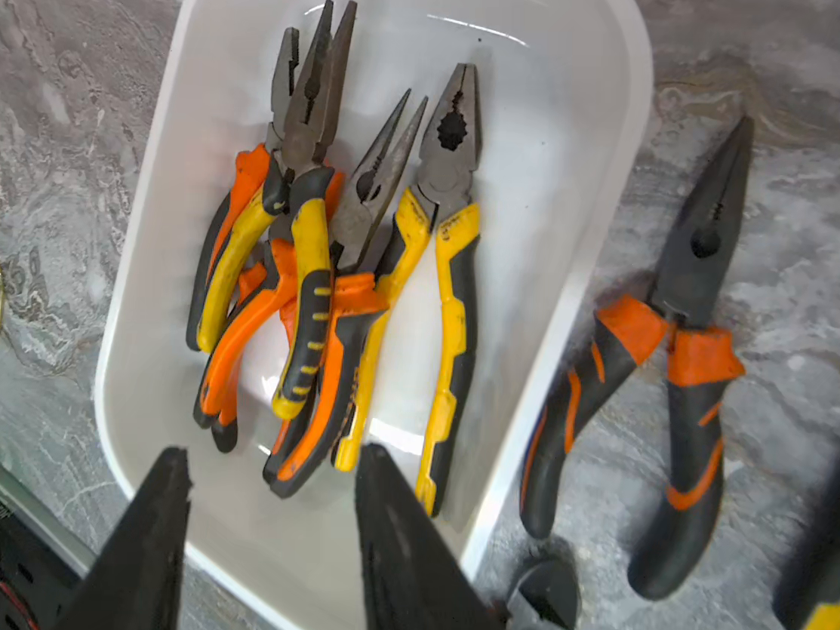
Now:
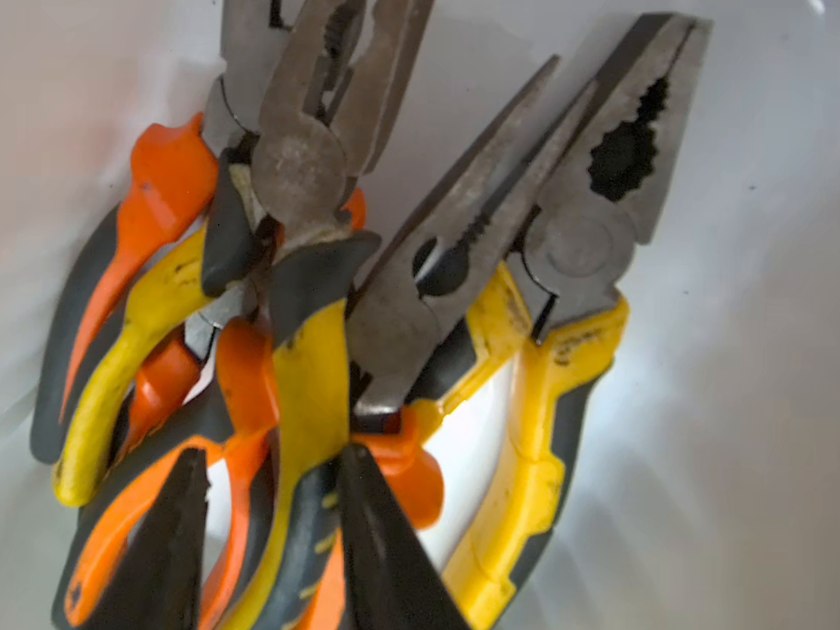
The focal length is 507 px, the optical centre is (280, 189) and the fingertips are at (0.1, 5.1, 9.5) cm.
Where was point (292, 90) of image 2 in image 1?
[294, 114]
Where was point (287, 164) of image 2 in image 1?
[293, 144]
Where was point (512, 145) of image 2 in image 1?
[398, 130]
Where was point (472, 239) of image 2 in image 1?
[379, 170]
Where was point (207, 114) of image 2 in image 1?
[267, 139]
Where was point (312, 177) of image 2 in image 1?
[303, 146]
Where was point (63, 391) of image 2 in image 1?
[204, 285]
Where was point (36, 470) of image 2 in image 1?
[190, 358]
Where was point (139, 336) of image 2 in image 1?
[238, 238]
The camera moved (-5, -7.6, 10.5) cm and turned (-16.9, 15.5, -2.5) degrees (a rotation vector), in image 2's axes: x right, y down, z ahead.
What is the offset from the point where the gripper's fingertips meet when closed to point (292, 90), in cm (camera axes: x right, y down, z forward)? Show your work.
In image 1: (294, 114)
Lens distortion: small
With the camera's turn undone = (294, 114) rotated by (16.9, -15.5, 2.5) degrees = (155, -59)
Parallax in y = -59 - 90 = -149 px
Pixels from centre = -59 - 189 = -248 px
Depth = (focal length * move down - pixels from centre * move ahead) / parallax = (507 * (-7.6) - (-248) * 10.5) / (-149) = (-3853.2 - (-2604)) / (-149) = -1249.2 / (-149) = 8.4 cm
Right of the camera = (x - centre x) * depth / focal length = (292 - 280) * 8.4 / 507 = 0.2 cm
Down from the camera = (y - centre y) * depth / focal length = (90 - 189) * 8.4 / 507 = -1.6 cm
From the fingertips = (right, down, depth) - fingertips = (0.2, -1.6, 8.4) - (0.1, 5.1, 9.5) = (0.1, -6.7, -1.1) cm
Would closing now pinch that exact spot? no
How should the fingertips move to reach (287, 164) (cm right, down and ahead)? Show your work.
In image 1: (293, 144)
Lens distortion: small
With the camera's turn undone = (293, 144) rotated by (16.9, -15.5, 2.5) degrees = (154, -23)
Parallax in y = -23 - 164 = -187 px
Pixels from centre = -23 - 189 = -212 px
Depth = (focal length * move down - pixels from centre * move ahead) / parallax = (507 * (-7.6) - (-212) * 10.5) / (-187) = (-3853.2 - (-2226)) / (-187) = -1627.2 / (-187) = 8.7 cm
Right of the camera = (x - centre x) * depth / focal length = (287 - 280) * 8.7 / 507 = 0.1 cm
Down from the camera = (y - centre y) * depth / focal length = (164 - 189) * 8.7 / 507 = -0.4 cm
From the fingertips = (right, down, depth) - fingertips = (0.1, -0.4, 8.7) - (0.1, 5.1, 9.5) = (0.0, -5.5, -0.8) cm
Would closing now pinch that exact spot? no
